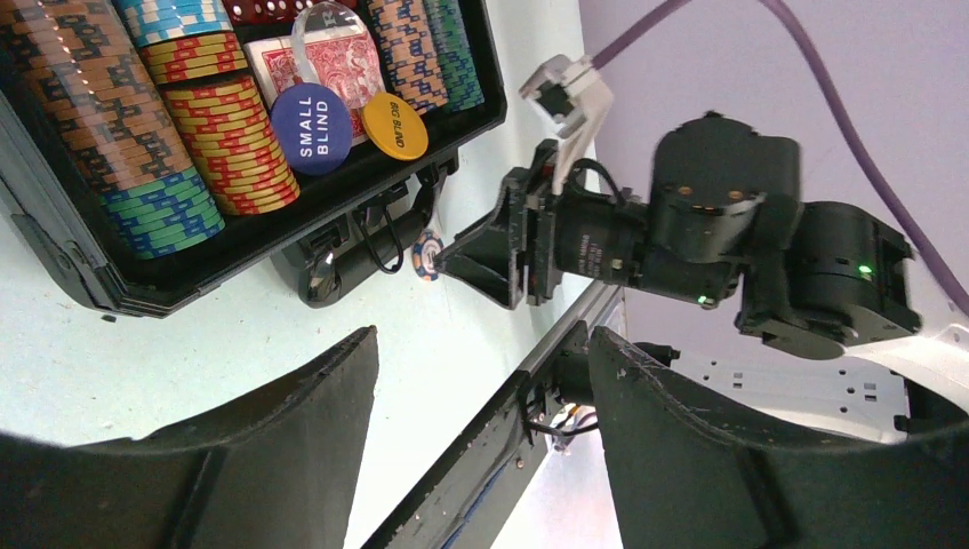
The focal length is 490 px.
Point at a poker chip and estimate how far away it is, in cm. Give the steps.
Location: (429, 245)
Edge pixels: (422, 278), (430, 229)
Size in pixels = √((430 - 422)² + (278 - 229)²) = 50 px
Physical size ≈ 4.1 cm
Depth = focal length · physical size / size in pixels = 490 · 4.1 / 50 = 40.2 cm
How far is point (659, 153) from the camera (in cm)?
24.2
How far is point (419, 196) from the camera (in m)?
0.358
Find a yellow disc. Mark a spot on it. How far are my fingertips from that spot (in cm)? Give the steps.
Where the fingertips would meet: pixel (482, 338), depth ≈ 14.9 cm
Yellow disc: pixel (394, 126), depth ≈ 30.8 cm
Ahead = object depth - fingertip depth = 30.8 - 14.9 = 15.9 cm
Right of the fingertips ≈ -5.7 cm
Down from the fingertips ≈ -11.2 cm
Distance = √(ahead² + right² + down²) = √(15.9² + (-5.7)² + (-11.2)²) = 20.3 cm
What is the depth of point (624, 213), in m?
0.312
